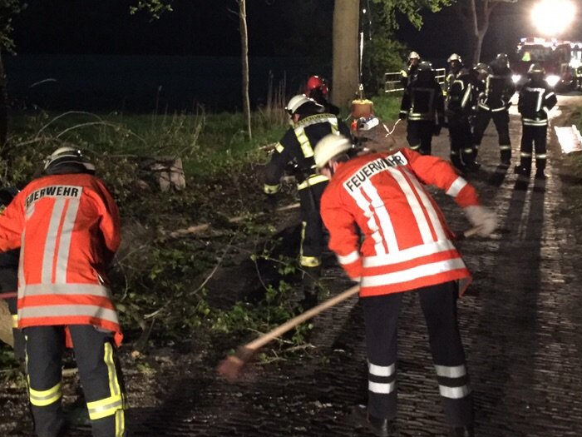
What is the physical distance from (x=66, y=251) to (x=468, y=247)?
544 centimetres

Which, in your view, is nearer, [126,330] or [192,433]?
[192,433]

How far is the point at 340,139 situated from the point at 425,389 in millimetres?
1645

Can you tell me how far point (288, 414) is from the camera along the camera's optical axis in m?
4.89

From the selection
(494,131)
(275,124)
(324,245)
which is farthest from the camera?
(494,131)

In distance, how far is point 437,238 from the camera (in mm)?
4395

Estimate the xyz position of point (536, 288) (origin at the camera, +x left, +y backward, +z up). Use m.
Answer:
(-2.12, -7.39, -0.59)

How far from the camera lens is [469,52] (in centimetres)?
4505

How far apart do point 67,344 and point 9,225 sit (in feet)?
3.51

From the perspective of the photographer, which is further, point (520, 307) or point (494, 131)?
point (494, 131)

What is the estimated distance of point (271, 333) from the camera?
193 inches

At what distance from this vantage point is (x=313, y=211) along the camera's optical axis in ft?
24.2

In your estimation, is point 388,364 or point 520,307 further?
point 520,307

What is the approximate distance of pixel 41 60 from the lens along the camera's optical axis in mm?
65486

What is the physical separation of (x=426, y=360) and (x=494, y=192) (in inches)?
253

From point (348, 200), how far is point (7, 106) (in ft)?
22.6

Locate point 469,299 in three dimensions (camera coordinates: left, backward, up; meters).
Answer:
(-1.47, -7.05, -0.66)

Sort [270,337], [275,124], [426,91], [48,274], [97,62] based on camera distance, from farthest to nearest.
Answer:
[97,62]
[275,124]
[426,91]
[270,337]
[48,274]

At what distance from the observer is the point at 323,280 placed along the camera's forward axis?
24.8ft

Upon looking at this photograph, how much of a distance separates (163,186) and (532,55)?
23.7 meters

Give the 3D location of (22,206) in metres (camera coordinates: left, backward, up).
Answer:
(1.43, -4.33, 0.07)

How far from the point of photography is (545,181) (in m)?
12.6

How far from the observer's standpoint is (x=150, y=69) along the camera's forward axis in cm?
5840
